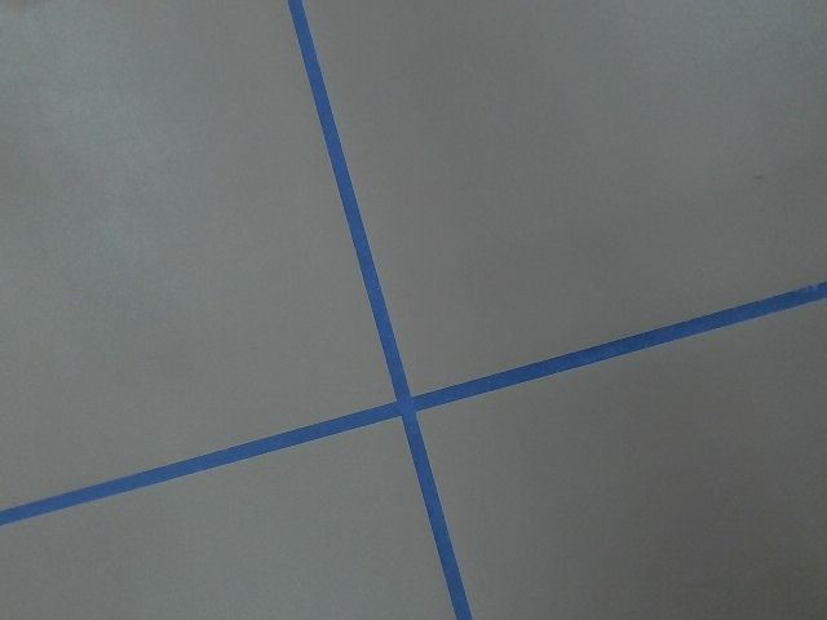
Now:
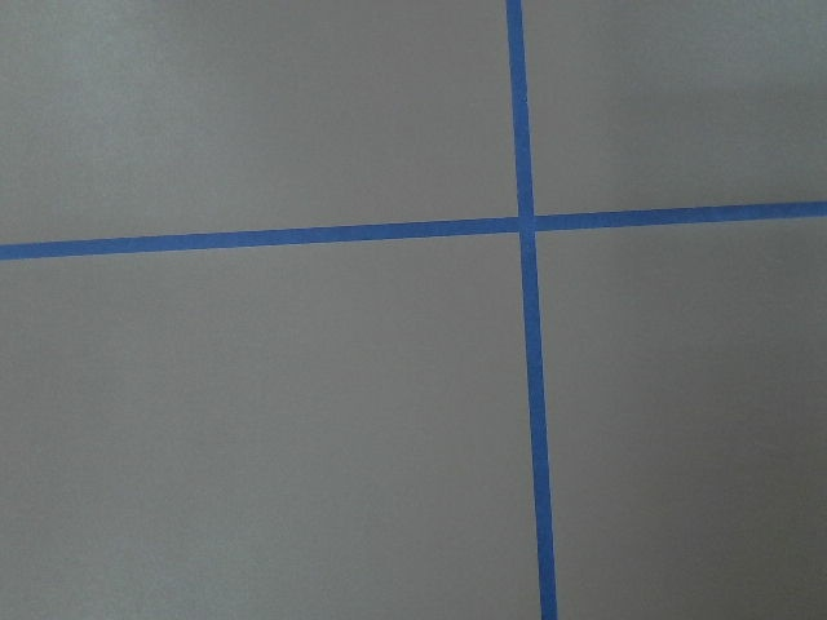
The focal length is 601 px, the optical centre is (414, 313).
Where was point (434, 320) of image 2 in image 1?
[341, 517]
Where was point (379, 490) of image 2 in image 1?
out of view
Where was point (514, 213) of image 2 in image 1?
[392, 399]
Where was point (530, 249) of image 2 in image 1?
[414, 430]
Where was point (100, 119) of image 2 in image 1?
[9, 393]
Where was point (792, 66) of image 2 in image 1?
[623, 198]
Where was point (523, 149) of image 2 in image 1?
[387, 336]
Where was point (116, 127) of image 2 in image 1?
[25, 397]
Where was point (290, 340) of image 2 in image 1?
[214, 562]
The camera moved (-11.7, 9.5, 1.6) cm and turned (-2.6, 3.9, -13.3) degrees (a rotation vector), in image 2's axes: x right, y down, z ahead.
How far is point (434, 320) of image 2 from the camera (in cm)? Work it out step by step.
Same point in image 1: (341, 517)
Lens distortion: small
With the camera's turn undone = (341, 517) rotated by (2.6, -3.9, 13.3) degrees = (259, 463)
Disparity in x = 259 - 434 = -175 px
Pixels from centre = 259 - 414 = -155 px
Depth = (focal length × move right - pixels from centre × move ahead) / disparity = (601 × (-11.7) - (-155) × 1.6) / (-175) = (-7031.7 - (-248)) / (-175) = -6783.7 / (-175) = 38.8 cm
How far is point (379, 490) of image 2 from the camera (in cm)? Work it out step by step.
Same point in image 1: out of view, so can't triangulate
Depth ≈ 38.4 cm
